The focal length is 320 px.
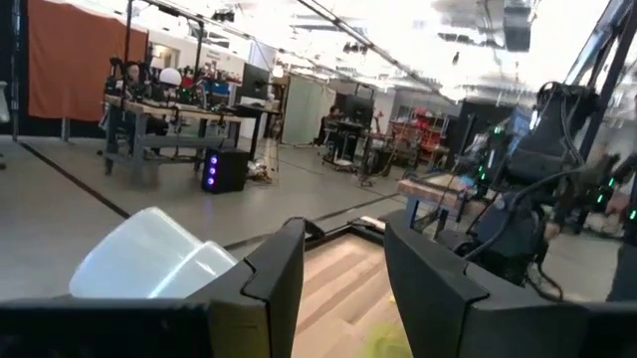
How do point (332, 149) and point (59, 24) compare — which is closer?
point (59, 24)

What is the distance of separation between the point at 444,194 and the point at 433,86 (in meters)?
4.27

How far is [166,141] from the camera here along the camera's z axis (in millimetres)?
3500

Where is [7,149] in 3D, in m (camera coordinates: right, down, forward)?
(-3.650, -0.375, 3.716)

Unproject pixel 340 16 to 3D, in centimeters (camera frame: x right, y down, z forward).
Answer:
(34.2, -285.7, 553.3)

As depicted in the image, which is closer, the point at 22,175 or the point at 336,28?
the point at 22,175

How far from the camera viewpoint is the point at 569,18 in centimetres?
419.6

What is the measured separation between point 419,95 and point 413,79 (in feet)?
1.09

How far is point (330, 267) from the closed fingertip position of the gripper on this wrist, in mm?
550

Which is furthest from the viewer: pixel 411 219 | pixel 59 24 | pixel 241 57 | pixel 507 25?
pixel 241 57

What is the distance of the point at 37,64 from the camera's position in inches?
139.86

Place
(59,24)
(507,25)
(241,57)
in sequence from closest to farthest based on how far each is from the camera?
(59,24) < (507,25) < (241,57)

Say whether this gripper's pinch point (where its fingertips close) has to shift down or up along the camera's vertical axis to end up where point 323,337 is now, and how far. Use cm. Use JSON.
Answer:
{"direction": "down", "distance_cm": 19.2}

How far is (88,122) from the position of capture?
4.26 metres

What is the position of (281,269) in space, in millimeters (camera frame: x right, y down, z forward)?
(-9, 19, 69)

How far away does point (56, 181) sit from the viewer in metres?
3.09

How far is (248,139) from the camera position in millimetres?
5113

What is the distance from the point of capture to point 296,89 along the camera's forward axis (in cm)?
571.5

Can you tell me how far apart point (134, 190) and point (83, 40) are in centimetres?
194.0

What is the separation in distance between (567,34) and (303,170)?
418.7 cm

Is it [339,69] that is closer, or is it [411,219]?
[411,219]

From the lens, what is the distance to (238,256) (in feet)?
7.92

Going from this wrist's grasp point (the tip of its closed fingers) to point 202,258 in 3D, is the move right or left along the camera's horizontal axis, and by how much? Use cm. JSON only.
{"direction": "left", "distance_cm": 10.9}

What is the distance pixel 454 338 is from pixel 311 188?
4.50 metres

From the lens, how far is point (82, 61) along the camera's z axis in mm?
3666

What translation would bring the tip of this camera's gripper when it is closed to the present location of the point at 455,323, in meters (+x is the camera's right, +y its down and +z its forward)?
(0.017, 0.009, -0.046)

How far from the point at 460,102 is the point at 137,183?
15.748ft
